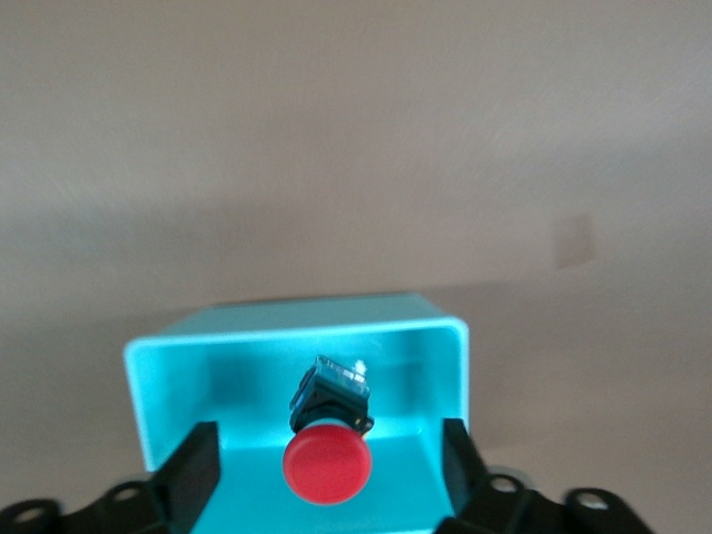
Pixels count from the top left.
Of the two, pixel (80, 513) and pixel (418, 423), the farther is pixel (418, 423).
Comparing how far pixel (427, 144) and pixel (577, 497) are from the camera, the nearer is pixel (577, 497).
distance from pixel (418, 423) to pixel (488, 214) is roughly 13.2 centimeters
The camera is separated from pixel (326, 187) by 23.6 centimeters.
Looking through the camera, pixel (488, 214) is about 24.3 centimeters away.
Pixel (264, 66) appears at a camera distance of 22.2 centimeters.
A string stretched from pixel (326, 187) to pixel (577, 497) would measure 18.1 centimeters.
